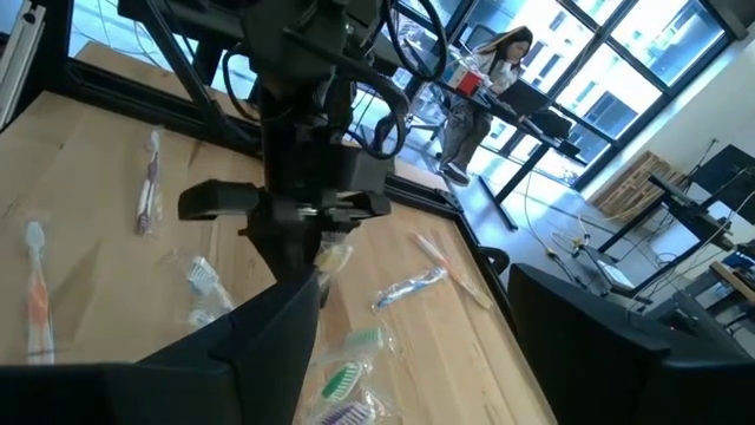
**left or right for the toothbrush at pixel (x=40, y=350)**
The toothbrush at pixel (x=40, y=350) is positioned to the gripper's left.

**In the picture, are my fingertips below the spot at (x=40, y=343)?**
No.

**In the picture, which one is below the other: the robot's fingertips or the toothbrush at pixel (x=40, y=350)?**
The toothbrush at pixel (x=40, y=350) appears below the robot's fingertips in the picture.

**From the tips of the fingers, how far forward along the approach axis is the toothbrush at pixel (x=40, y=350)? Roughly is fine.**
The approach depth from the fingertips to the toothbrush at pixel (x=40, y=350) is about 14 cm.

